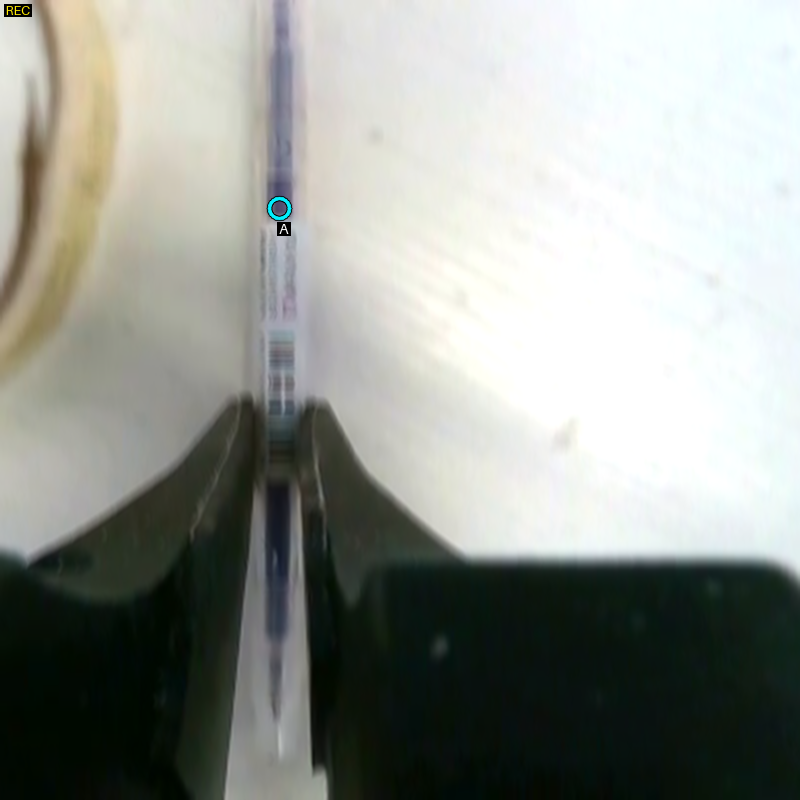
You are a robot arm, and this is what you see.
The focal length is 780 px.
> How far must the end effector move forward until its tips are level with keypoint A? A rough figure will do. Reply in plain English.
32 millimetres or so.
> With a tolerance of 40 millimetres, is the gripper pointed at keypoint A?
Yep
